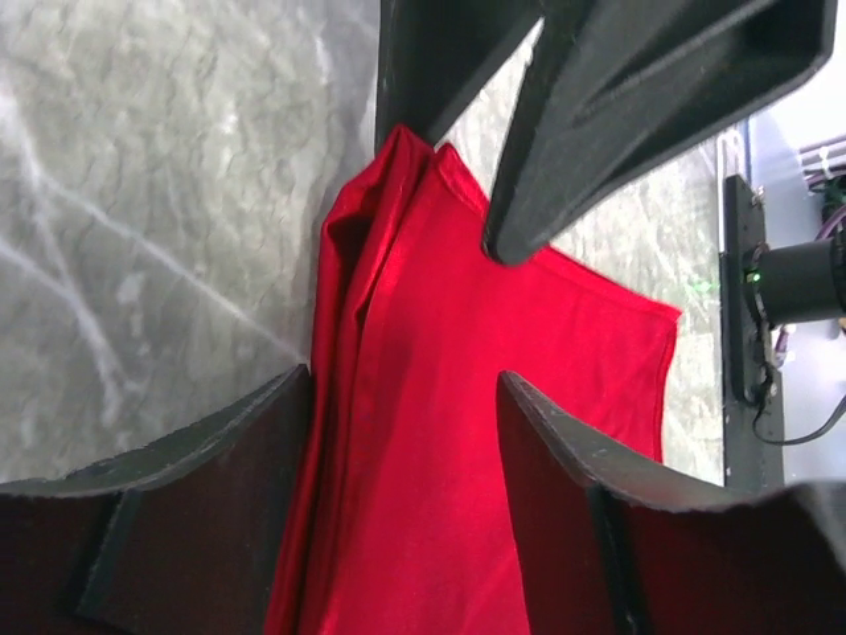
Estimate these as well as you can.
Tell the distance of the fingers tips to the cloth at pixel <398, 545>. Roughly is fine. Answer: Close to 6cm.
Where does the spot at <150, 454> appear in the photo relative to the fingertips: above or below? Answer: In the photo, the spot at <150, 454> is below the fingertips.
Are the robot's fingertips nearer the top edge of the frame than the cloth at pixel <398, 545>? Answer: Yes.
